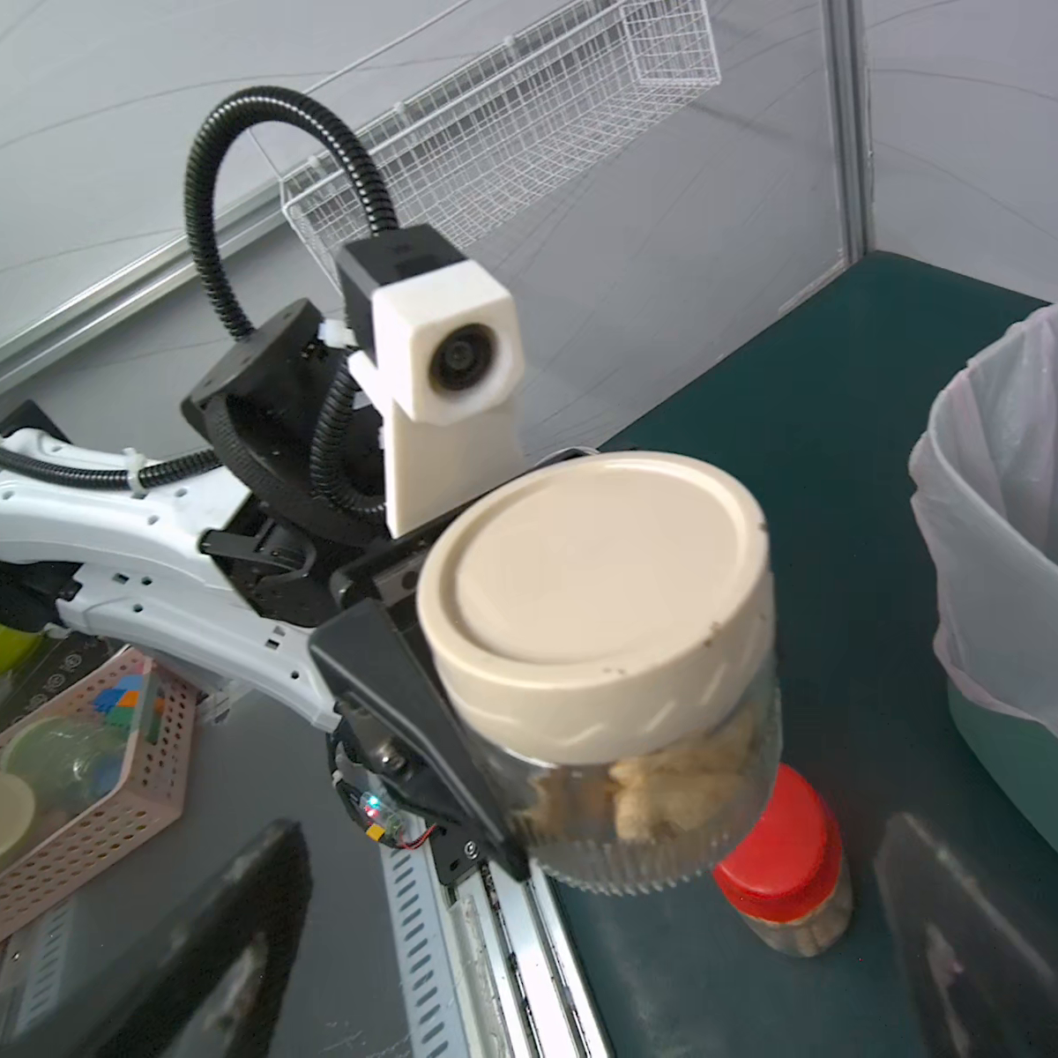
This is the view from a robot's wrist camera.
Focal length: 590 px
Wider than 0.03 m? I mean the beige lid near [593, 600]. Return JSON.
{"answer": true}
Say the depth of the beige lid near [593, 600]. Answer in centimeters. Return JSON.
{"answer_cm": 12.3}
